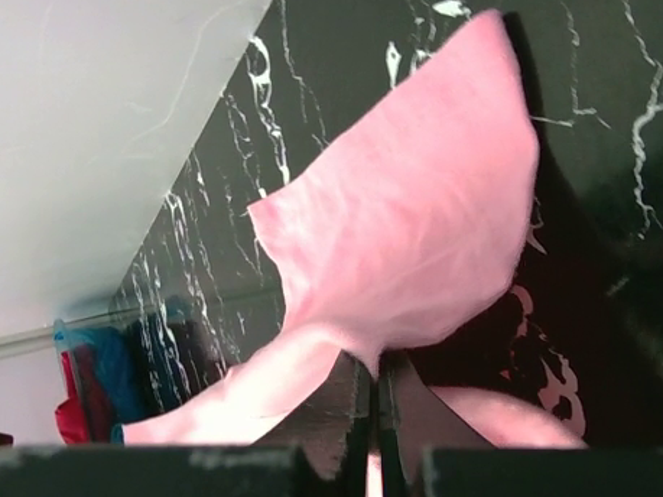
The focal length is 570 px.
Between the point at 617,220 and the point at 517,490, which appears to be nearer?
the point at 517,490

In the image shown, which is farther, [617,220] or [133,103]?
[133,103]

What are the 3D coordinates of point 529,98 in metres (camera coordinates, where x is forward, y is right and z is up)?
(0.158, 0.056, 0.042)

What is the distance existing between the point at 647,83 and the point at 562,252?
0.049m

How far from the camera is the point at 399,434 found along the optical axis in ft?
0.267

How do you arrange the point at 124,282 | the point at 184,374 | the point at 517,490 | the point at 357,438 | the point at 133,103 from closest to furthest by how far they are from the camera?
1. the point at 517,490
2. the point at 357,438
3. the point at 133,103
4. the point at 184,374
5. the point at 124,282

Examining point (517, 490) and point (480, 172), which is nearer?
point (517, 490)

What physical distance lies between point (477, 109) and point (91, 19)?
0.182 metres

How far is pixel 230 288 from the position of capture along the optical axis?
401 millimetres

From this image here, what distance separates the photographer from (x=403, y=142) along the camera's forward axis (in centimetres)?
19.9

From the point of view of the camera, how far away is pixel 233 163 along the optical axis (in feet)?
1.168

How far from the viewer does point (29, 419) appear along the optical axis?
0.886 metres

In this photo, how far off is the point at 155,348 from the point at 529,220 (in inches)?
22.58

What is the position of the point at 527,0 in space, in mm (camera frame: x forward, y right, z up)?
(153, 54, 68)

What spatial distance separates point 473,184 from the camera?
176 millimetres

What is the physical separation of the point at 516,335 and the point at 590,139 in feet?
0.215

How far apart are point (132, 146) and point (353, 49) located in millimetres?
212

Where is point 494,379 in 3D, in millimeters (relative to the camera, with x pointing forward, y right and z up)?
(186, 55, -44)

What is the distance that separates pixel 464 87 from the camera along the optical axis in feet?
0.566

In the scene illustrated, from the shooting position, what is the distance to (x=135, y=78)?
0.313m

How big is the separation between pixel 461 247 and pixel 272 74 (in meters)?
0.158

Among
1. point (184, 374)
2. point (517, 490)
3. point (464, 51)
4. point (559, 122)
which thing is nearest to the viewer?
point (517, 490)

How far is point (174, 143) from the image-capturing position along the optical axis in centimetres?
40.3
